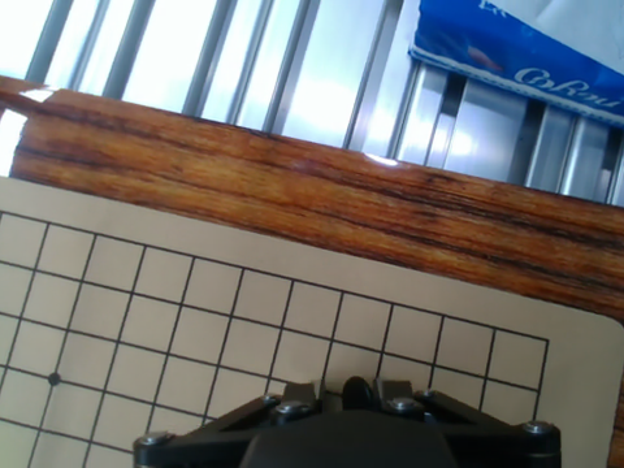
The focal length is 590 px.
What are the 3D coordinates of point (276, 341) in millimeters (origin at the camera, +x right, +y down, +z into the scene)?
(-16, 49, 269)

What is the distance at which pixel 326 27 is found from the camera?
0.951 ft

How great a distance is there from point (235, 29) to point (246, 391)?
17.4 cm

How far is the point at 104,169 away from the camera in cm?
28.8

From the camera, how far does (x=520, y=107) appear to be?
276 millimetres

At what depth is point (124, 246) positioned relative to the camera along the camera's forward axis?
0.28 meters

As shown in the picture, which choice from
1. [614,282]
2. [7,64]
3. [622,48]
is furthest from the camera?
[7,64]

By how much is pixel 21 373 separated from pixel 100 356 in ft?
0.12

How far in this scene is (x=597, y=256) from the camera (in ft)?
0.86

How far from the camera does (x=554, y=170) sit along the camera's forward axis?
0.888 ft

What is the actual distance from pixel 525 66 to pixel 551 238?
78mm

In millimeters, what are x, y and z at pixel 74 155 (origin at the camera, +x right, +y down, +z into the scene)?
(-112, -37, 290)

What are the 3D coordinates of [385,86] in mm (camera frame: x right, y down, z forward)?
(36, -72, 284)

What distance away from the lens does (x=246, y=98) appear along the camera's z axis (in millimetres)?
289

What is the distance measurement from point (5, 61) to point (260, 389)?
0.20m

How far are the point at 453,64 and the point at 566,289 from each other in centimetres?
11.6

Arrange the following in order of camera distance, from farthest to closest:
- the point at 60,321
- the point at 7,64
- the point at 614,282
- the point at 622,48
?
1. the point at 7,64
2. the point at 60,321
3. the point at 614,282
4. the point at 622,48

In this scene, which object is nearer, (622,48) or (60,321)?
(622,48)

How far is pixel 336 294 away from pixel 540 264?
0.311 ft

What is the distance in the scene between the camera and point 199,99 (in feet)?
0.95

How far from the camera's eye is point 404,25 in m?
0.29

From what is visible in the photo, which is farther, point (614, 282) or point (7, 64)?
point (7, 64)

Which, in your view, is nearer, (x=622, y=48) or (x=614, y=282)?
(x=622, y=48)
